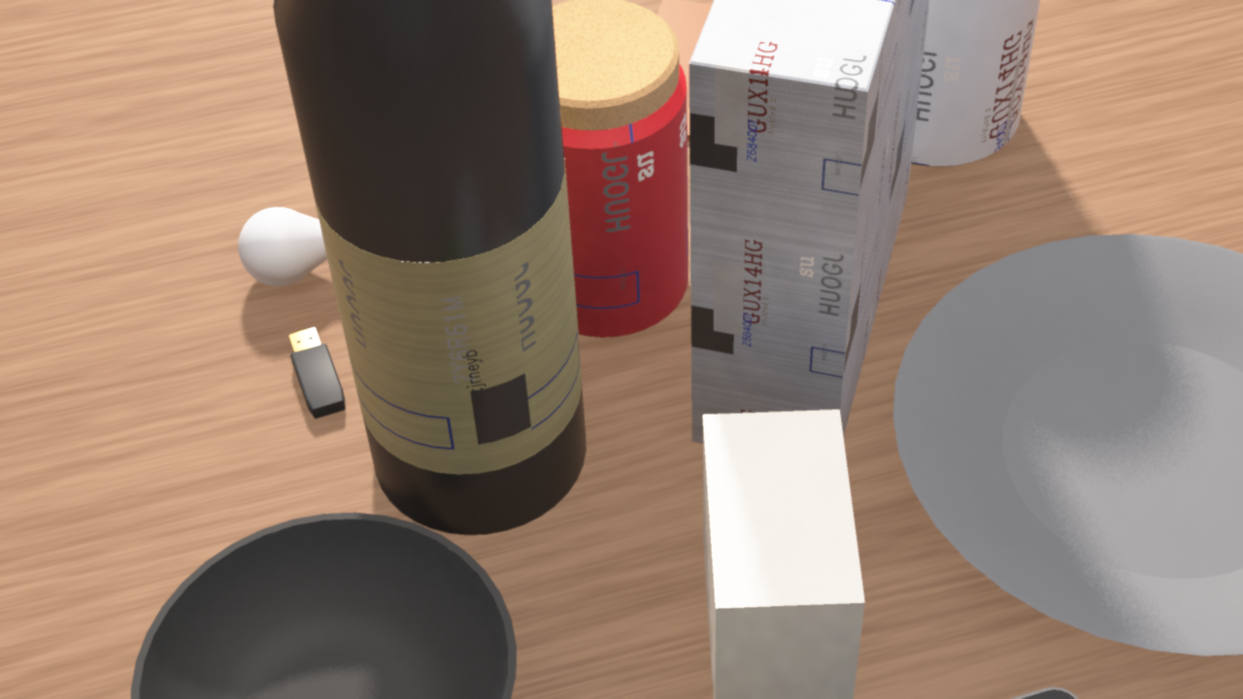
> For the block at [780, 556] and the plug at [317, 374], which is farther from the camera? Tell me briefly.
The plug is farther.
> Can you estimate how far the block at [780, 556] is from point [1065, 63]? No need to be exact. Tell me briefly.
Approximately 39 cm.
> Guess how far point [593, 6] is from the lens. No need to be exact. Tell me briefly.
Depth: 72 cm.
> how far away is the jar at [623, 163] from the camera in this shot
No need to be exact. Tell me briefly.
71 cm, roughly.
